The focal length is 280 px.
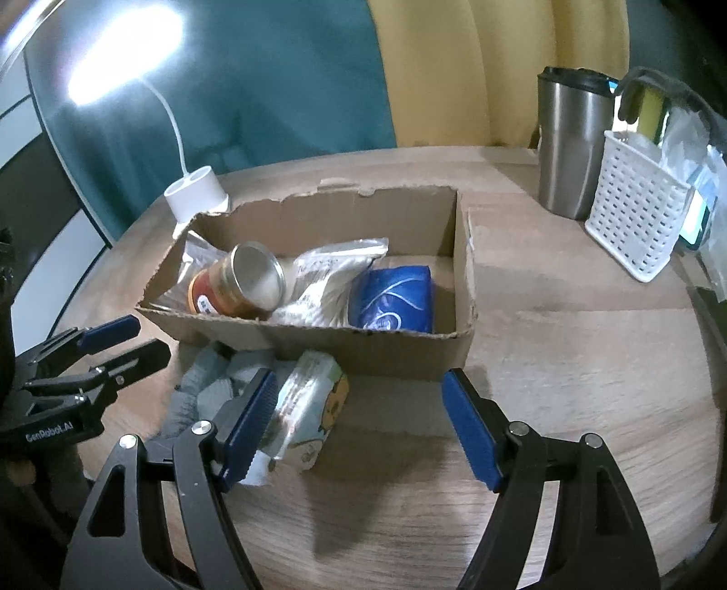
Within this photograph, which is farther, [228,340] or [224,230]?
[224,230]

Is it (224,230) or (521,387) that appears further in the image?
(224,230)

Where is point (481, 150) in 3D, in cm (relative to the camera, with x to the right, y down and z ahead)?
(20.1, -24.0, 37.9)

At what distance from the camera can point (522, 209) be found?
10.45 inches

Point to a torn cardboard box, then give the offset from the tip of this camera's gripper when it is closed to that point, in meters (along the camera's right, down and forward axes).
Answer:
[318,345], offset (-0.022, -0.011, 0.020)

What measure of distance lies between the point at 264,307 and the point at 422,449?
13.9cm

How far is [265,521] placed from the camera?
12.9 cm

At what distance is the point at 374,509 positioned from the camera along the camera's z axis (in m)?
0.127

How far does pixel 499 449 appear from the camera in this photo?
6.4 centimetres

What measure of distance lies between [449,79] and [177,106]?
50.1 centimetres

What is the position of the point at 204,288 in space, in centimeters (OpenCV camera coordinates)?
(-11.4, -0.8, 18.7)

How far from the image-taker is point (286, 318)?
7.13 inches

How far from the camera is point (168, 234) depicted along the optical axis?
1.317 ft

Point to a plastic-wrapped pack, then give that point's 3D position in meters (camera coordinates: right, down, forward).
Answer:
(309, 409), at (-0.024, 0.056, 0.133)

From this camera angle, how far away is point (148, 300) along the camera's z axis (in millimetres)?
199

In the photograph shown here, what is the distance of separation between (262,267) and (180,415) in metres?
0.121

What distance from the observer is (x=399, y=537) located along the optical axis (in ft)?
0.372

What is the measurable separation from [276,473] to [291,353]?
0.082 meters

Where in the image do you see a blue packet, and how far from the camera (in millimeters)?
[395, 300], 187 millimeters

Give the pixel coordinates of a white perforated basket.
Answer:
[636, 213]

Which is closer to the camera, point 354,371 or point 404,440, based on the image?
point 404,440

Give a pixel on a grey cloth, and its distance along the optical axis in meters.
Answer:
(208, 392), 0.144 meters

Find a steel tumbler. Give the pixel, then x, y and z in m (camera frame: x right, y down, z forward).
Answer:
(573, 141), at (0.205, -0.150, 0.176)
